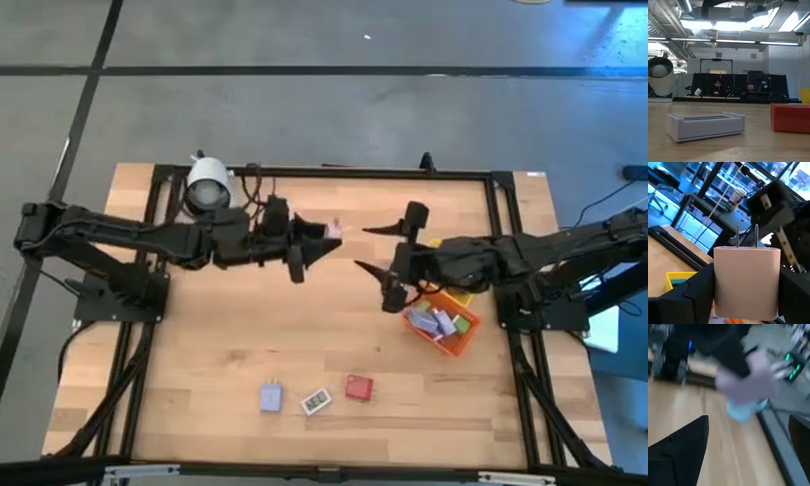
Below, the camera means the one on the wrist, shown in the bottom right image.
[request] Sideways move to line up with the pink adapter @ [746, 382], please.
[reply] 2 mm to the left
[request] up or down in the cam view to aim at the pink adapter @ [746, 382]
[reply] up
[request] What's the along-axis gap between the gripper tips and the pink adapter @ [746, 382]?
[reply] 27 mm
